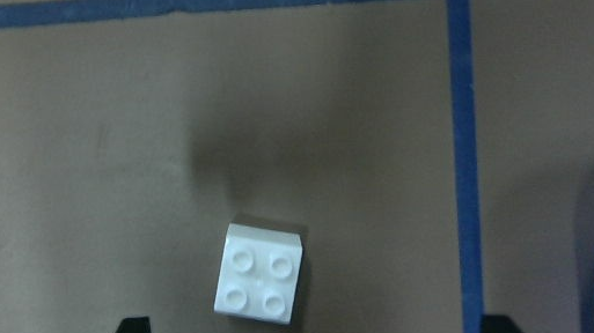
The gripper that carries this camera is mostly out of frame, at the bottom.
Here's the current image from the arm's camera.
Horizontally, the white block seen at (x=262, y=258) is offset from the gripper to the left.
